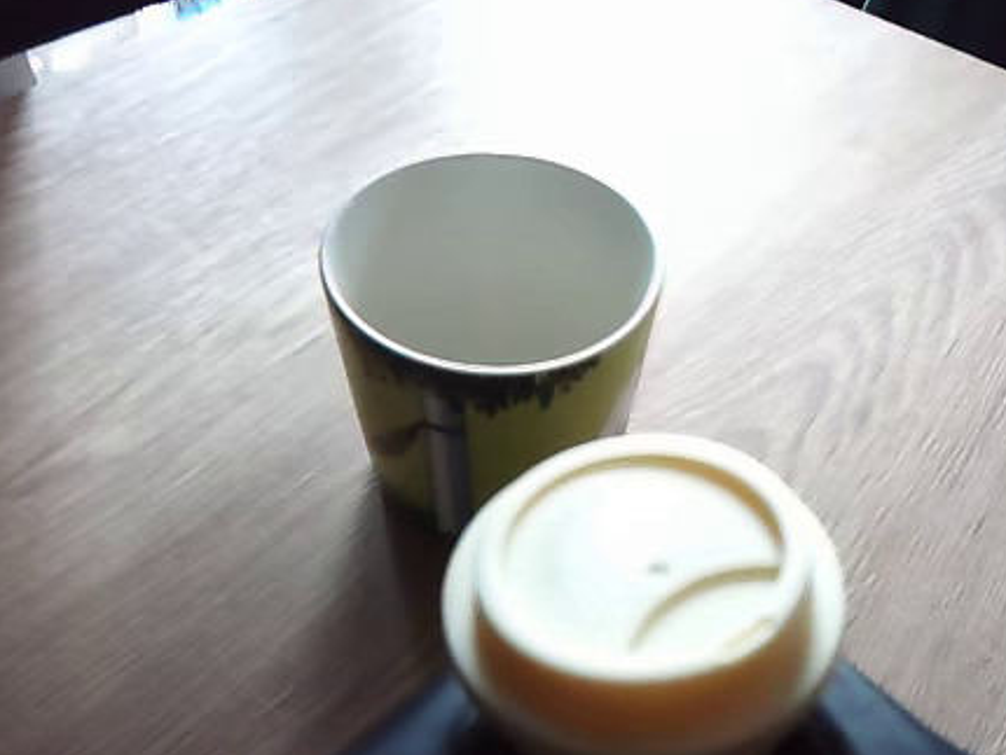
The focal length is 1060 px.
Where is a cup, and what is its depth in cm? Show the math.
Position in the image: (646, 604)
Edge pixels: (510, 737), (829, 545)
Size in pixels = sqrt((829 - 510)^2 + (737 - 545)^2) = 372 px
True size: about 3.3 cm
Distance from the camera = focal length * true size / size in pixels = 1060 * 3.3 / 372 = 9.4 cm
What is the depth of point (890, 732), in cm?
9.6
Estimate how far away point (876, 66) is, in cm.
48.0
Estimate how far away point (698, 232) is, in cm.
39.2
